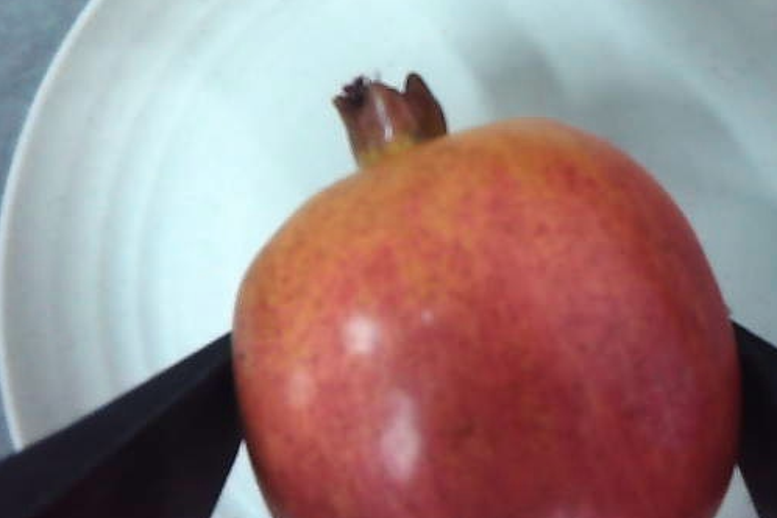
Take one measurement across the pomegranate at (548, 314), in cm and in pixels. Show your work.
Real size ≈ 6.7 cm
Edges: (236, 314), (727, 314)
Size in pixels = 727 − 236 = 491 px
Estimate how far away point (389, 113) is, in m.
0.105
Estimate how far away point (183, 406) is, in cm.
9.7
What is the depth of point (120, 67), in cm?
16.1
